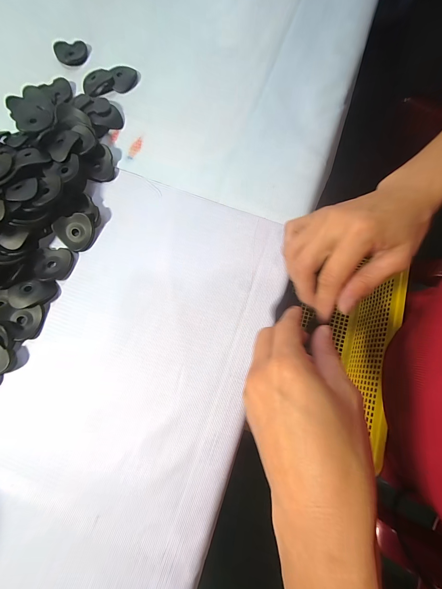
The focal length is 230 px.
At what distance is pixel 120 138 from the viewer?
251 millimetres

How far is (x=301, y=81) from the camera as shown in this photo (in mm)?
271

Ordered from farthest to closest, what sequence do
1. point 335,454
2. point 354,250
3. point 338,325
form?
1. point 338,325
2. point 354,250
3. point 335,454

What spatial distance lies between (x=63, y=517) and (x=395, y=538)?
43.1 cm

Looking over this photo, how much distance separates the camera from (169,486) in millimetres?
184

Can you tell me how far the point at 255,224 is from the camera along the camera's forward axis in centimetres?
23.2

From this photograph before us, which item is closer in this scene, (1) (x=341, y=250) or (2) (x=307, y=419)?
(2) (x=307, y=419)

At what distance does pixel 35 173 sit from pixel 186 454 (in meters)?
0.284

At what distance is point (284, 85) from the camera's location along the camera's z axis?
10.59 inches

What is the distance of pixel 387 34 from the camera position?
0.516 meters

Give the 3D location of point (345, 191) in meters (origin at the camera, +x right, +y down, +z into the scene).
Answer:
(0.382, -0.318, 0.719)

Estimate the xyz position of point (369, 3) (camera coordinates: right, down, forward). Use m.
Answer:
(0.188, -0.370, 0.298)

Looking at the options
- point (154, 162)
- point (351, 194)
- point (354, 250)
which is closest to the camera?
point (354, 250)

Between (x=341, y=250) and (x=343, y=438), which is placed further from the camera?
(x=341, y=250)

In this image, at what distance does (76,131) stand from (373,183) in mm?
768

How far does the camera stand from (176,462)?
7.42 inches

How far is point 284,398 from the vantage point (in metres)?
0.126

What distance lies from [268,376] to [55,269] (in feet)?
0.691

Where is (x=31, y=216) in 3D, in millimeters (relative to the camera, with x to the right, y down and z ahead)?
(-167, -68, 206)

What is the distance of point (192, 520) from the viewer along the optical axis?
182mm

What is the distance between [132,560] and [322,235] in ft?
0.944

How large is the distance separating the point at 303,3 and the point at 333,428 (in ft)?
1.556

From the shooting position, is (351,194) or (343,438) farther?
(351,194)
